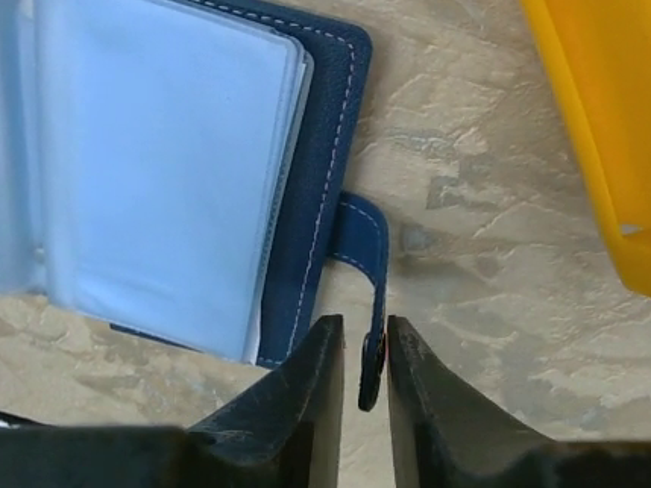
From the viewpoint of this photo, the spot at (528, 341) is 17 cm away.
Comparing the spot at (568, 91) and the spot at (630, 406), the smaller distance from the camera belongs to the spot at (568, 91).
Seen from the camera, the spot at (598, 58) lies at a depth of 9 cm.
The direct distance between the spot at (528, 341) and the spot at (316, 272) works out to 7 cm.
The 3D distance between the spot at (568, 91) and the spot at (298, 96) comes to 6 cm.
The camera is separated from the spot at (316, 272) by 16 cm.
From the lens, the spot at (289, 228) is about 15 cm away.
